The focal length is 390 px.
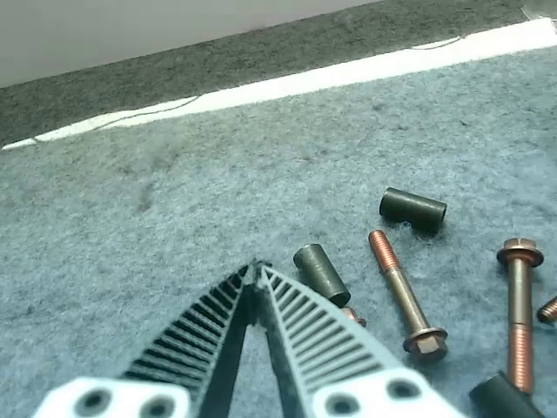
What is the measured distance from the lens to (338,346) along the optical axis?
0.292 ft

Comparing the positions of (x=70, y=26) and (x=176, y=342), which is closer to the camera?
(x=176, y=342)

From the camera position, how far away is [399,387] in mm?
74

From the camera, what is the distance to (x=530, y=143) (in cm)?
25.8

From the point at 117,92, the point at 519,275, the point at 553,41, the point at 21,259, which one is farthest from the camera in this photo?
the point at 117,92

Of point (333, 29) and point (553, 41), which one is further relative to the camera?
point (333, 29)

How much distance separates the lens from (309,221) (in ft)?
0.807

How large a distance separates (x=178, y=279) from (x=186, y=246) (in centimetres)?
2.3

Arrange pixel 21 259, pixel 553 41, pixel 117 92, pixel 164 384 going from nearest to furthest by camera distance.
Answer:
pixel 164 384 → pixel 21 259 → pixel 553 41 → pixel 117 92

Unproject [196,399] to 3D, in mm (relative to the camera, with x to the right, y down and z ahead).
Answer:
(-16, 36, 75)

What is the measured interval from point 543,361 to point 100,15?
0.451 metres

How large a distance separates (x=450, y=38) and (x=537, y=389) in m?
0.297

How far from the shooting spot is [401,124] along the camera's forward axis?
290 millimetres

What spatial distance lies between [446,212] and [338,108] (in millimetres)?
127

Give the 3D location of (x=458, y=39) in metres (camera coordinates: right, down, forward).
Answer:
(0.160, -0.150, 0.350)

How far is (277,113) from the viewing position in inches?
12.72

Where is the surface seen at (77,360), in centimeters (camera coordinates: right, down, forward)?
(-10.7, 8.1, 21.1)

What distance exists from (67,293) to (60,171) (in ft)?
0.404

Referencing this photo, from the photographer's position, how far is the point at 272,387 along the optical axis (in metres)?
0.186

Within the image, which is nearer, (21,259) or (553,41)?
(21,259)

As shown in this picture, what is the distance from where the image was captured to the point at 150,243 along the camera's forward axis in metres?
0.254

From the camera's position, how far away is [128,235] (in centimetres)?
26.2

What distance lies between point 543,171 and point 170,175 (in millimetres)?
249
